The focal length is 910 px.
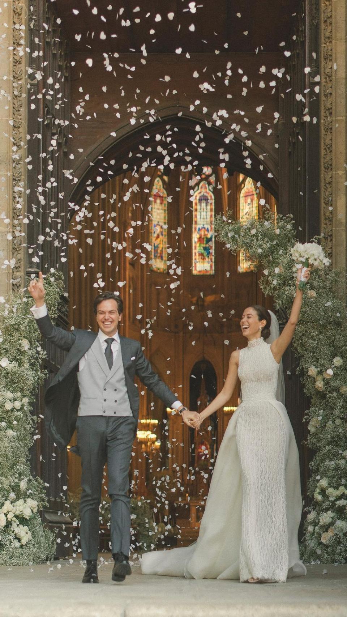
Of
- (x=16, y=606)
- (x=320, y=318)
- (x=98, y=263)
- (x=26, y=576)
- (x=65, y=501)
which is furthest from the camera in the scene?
(x=98, y=263)

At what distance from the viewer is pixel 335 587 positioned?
471 centimetres

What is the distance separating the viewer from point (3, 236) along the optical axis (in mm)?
8930

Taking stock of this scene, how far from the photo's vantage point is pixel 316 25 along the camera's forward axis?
9.40 metres

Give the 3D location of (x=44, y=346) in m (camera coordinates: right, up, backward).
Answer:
(-1.36, -0.40, -9.59)

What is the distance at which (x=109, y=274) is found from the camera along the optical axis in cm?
1894

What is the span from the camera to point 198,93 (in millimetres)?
11781

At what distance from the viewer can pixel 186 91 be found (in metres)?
11.8

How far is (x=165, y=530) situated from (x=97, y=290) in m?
5.56

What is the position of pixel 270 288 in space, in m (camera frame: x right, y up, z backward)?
(0.96, 0.20, -9.01)

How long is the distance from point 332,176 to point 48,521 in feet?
14.7

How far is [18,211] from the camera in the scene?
9.00 meters

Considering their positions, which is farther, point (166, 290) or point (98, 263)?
point (166, 290)

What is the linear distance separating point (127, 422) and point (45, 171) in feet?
17.9

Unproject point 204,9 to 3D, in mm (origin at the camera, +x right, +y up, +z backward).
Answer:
(355, 3473, -10594)

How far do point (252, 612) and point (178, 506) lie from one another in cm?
2060

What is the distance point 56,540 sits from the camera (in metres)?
9.00

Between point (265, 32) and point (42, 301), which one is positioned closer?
point (42, 301)

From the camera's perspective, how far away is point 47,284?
8.90 metres

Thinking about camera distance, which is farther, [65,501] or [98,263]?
[98,263]

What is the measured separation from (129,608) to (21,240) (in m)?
5.74

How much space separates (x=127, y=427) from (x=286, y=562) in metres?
1.28

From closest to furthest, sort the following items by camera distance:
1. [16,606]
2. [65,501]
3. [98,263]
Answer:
1. [16,606]
2. [65,501]
3. [98,263]
